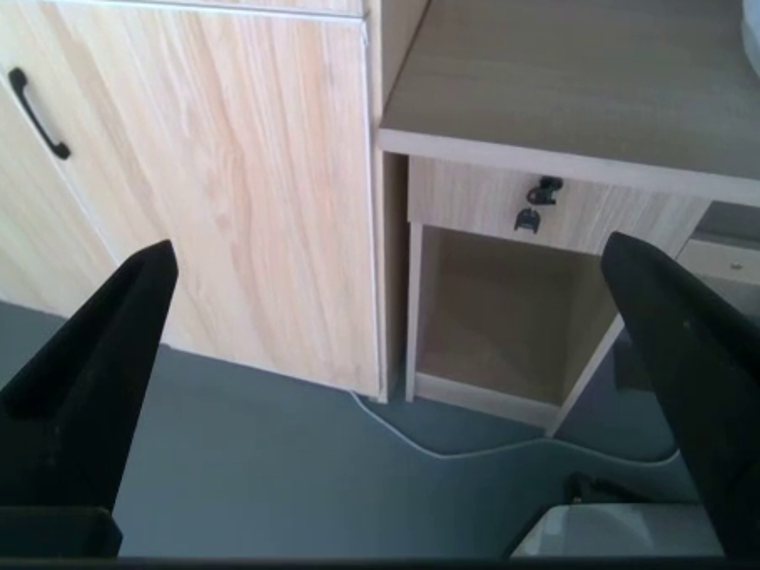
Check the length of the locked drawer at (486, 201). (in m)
0.28 m

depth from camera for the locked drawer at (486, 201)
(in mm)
582 mm

